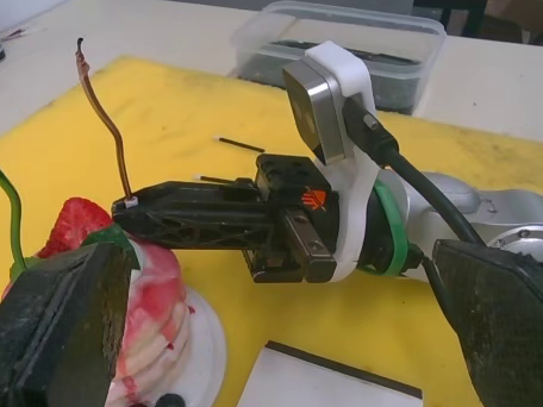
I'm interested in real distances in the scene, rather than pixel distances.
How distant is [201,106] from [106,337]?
414 millimetres

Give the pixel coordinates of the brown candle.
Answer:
[105, 119]

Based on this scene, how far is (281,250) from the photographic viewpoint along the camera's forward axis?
0.230 metres

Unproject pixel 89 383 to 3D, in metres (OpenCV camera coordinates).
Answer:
(-0.028, 0.028, 0.070)

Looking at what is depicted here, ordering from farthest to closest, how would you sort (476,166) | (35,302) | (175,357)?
1. (476,166)
2. (175,357)
3. (35,302)

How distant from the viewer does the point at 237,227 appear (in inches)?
8.76

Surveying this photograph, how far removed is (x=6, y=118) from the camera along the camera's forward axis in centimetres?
48.5

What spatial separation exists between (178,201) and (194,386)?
0.092 m

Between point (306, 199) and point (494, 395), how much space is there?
147mm

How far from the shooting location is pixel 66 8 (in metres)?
0.759

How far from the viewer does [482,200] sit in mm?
264

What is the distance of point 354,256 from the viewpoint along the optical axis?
9.12 inches

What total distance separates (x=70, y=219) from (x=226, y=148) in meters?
0.223

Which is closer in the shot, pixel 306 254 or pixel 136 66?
pixel 306 254

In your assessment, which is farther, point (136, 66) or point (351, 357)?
point (136, 66)

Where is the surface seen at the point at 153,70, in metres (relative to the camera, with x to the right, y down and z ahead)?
(-0.136, -0.152, 0.534)

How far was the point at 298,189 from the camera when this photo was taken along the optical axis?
0.729 feet

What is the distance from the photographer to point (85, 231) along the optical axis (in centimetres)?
20.2
